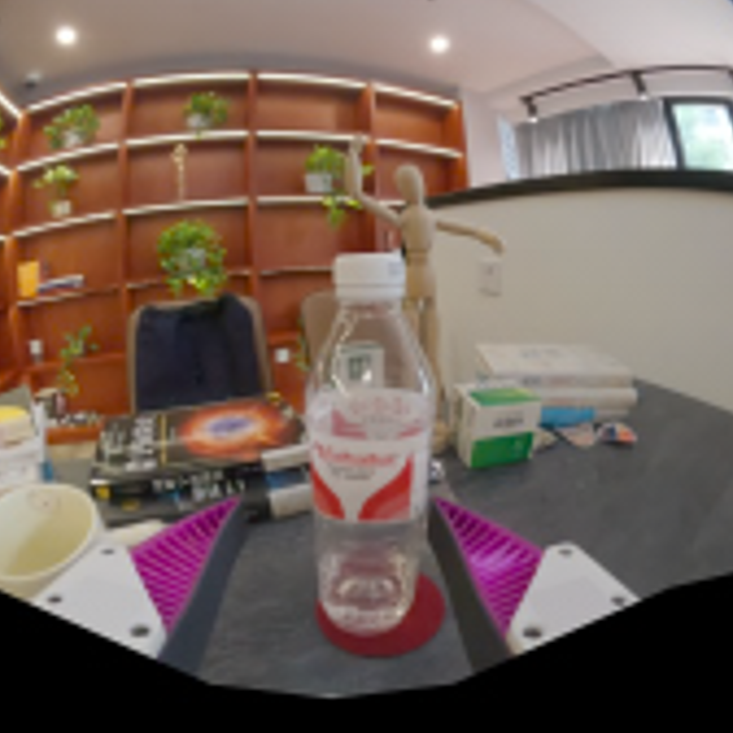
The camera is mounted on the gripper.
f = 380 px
What depth does the camera see the point at (351, 211) at? (Unit: meters) Tell me briefly.
=> Approximately 2.45 m.
So how far away from us is the point at (543, 119) in this picture? (Unit: meters) Answer in a sentence.
=> The depth is 2.36 m.
The point at (272, 342) — depth? (Unit: meters) Tell me briefly.
=> 2.36 m or so.
